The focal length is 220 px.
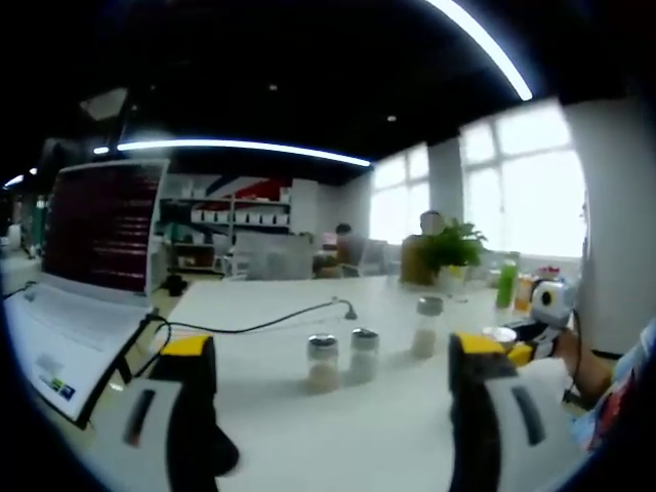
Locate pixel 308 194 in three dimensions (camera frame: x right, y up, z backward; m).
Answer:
(-0.651, 1.262, -5.330)

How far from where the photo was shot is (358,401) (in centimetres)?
25.3

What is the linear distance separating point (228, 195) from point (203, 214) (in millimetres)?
761

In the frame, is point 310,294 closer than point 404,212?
Yes

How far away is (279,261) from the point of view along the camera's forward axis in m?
1.548

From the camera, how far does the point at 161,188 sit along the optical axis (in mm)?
258

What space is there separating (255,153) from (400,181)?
10.880 ft

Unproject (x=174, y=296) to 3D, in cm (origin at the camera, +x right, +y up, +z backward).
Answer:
(-247.6, -82.3, -259.4)

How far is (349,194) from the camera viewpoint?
5244 mm

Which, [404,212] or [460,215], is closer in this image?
[460,215]

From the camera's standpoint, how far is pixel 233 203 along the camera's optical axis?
4474 mm

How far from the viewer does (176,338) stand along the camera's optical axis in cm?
34.9

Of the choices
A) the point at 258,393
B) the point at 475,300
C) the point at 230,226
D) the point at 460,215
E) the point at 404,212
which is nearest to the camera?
the point at 258,393

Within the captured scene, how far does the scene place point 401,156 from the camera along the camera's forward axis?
11.746 feet

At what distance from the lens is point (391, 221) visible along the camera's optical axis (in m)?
3.854

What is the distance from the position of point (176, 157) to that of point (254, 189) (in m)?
2.240

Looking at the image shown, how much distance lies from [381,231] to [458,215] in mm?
1749
